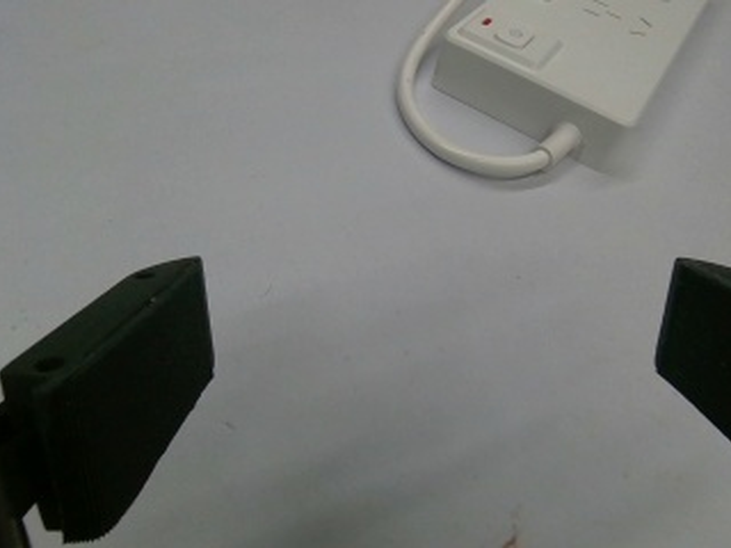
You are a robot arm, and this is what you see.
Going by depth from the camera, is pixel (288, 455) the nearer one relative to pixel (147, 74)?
Yes
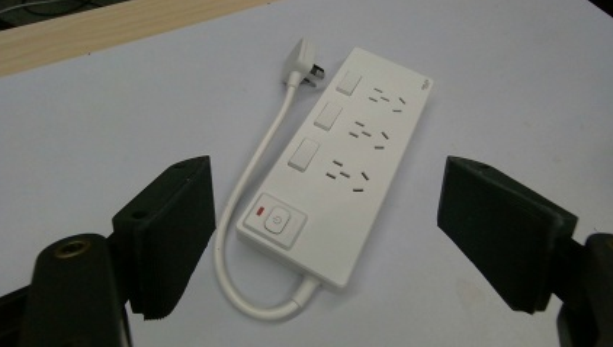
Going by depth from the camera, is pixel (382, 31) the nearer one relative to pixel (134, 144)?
No
